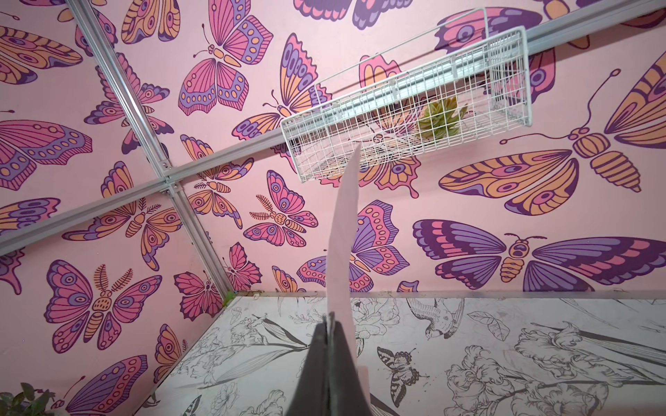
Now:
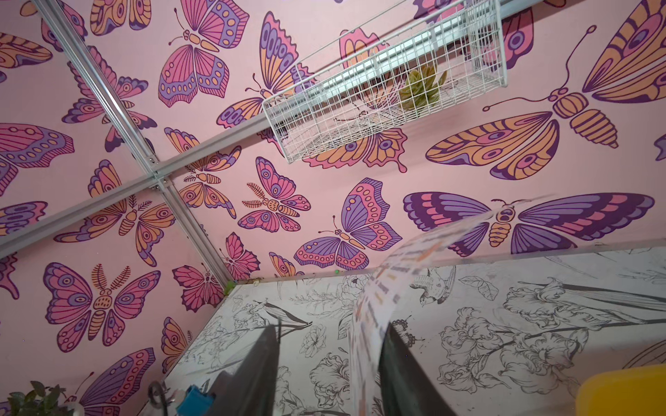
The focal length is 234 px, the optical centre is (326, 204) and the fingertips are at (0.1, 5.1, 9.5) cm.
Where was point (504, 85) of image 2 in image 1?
[528, 124]
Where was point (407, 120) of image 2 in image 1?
[426, 150]
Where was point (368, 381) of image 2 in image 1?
out of view
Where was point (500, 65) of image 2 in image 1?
[525, 104]
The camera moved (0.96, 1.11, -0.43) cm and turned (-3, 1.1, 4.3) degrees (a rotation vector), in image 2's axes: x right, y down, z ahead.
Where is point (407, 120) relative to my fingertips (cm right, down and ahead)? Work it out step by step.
Same point in image 1: (426, 150)
Lens distortion: small, but non-square pixels can throw off triangulation
Estimated depth ≈ 28.0 cm
Right of the camera ≈ 9.7 cm
Down from the camera ≈ -9.3 cm
From the fingertips = (right, down, depth) − fingertips = (9.7, -9.3, 28.0) − (0.1, 5.1, 9.5) = (9.6, -14.4, 18.5) cm
Is that point where the fingertips would close? no
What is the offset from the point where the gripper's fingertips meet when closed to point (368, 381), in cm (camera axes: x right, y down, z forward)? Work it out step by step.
Same point in image 1: out of view, so can't triangulate
Estimated depth ≈ 7.7 cm
Right of the camera ≈ 1.4 cm
Down from the camera ≈ 5.4 cm
From the fingertips = (right, down, depth) − fingertips = (1.4, 5.4, 7.7) − (0.1, 5.1, 9.5) = (1.3, 0.3, -1.8) cm
Is that point where the fingertips would close? yes
